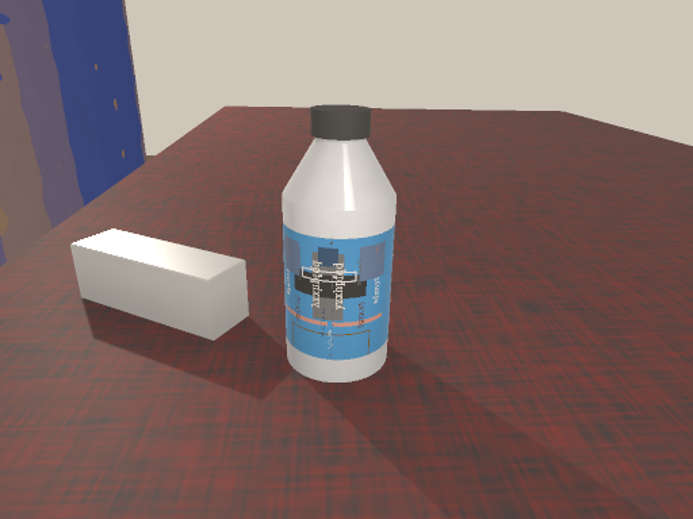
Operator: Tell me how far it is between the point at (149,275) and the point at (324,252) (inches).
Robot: 5.2in
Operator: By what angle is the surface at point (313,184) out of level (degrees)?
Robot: 59°
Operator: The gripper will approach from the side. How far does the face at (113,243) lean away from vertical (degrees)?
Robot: 90°
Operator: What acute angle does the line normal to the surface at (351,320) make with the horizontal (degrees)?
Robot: 0°
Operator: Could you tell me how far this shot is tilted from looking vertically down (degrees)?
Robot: 67°
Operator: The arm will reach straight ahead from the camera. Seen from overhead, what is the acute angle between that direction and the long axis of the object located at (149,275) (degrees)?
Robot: 64°
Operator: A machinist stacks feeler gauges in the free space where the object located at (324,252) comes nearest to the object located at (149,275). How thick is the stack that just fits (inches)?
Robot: 1.6in
